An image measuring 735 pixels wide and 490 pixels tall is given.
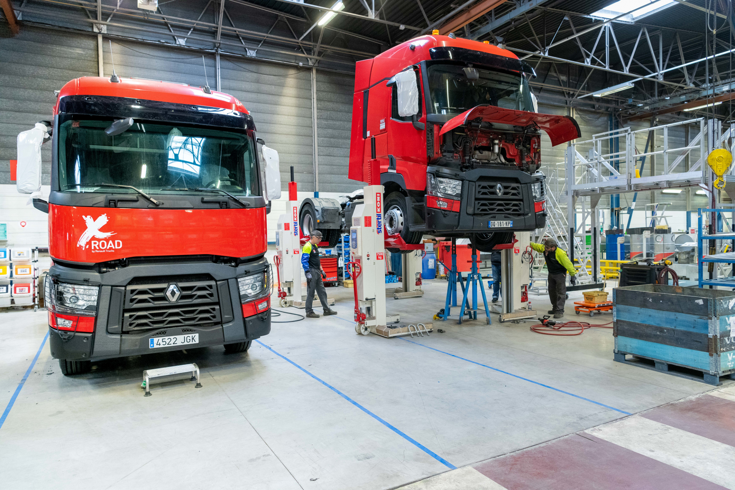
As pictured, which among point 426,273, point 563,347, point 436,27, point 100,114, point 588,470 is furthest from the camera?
point 426,273

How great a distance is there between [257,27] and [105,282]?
13.8 metres

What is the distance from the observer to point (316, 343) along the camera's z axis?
6.86m

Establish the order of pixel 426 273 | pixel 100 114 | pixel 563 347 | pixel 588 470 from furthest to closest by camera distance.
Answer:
pixel 426 273
pixel 563 347
pixel 100 114
pixel 588 470

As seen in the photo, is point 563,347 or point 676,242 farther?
point 676,242

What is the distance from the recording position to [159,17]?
14.1 metres

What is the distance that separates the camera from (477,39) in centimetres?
1630

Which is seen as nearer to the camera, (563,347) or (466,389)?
(466,389)

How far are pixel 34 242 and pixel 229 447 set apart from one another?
12.7 metres

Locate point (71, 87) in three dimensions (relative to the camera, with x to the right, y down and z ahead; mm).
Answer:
(-3070, -1631, 4742)

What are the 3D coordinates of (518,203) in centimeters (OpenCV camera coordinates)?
(228, -63, 691)

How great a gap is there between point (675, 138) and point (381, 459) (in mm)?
28997

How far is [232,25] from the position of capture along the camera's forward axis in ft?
49.9

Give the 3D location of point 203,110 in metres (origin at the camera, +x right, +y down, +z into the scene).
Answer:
(-1.85, -1.52, 5.15)

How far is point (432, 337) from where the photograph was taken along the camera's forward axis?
7289 millimetres

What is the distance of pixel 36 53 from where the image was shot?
12.9 m

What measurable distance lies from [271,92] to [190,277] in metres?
12.7

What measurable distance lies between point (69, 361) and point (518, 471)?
484cm

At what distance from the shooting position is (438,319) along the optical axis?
8.71 meters

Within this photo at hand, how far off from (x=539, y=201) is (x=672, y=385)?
130 inches

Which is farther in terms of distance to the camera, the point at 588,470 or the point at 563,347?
the point at 563,347

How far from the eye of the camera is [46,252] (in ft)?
43.4

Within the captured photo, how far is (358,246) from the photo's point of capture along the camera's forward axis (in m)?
7.23
